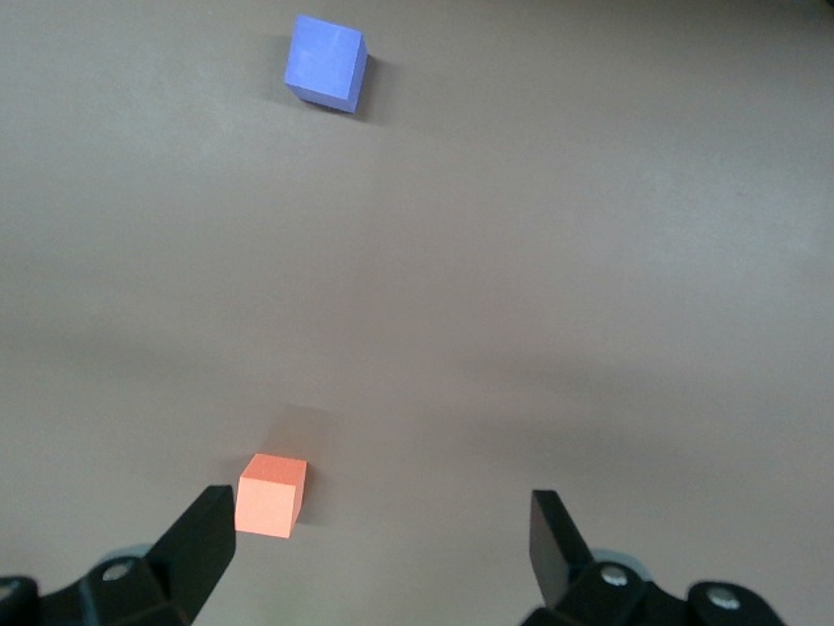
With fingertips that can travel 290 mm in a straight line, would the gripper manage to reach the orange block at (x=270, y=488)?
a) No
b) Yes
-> a
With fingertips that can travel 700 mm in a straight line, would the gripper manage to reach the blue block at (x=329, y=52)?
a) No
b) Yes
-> b
